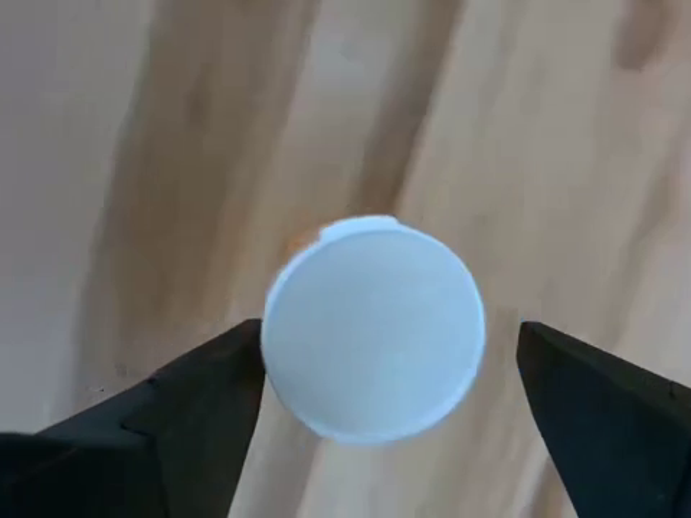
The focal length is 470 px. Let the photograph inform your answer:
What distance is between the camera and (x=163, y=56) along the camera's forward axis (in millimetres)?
140

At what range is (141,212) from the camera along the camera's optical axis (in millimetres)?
146

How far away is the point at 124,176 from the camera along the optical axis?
0.472ft

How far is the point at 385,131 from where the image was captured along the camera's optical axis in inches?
6.00

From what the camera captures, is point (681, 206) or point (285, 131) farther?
point (681, 206)

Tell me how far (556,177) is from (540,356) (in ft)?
0.30

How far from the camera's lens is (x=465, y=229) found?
0.16 m

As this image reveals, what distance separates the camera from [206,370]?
77 millimetres

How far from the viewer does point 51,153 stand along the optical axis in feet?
0.46

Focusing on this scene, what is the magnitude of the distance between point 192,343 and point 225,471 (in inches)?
3.14

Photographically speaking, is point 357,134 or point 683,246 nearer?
point 357,134

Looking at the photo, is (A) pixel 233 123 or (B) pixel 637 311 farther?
(B) pixel 637 311

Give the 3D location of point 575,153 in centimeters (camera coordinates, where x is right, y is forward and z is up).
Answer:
(8.1, 16.2, 3.7)

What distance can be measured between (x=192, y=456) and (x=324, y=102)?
114 millimetres

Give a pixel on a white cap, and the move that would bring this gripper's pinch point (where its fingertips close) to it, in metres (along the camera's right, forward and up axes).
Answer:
[370,328], offset (-0.009, -0.021, 0.007)

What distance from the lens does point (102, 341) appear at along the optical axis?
15.0cm

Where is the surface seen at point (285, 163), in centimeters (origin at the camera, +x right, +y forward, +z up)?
(-1.9, 15.0, 3.1)

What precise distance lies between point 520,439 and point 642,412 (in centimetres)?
12.2
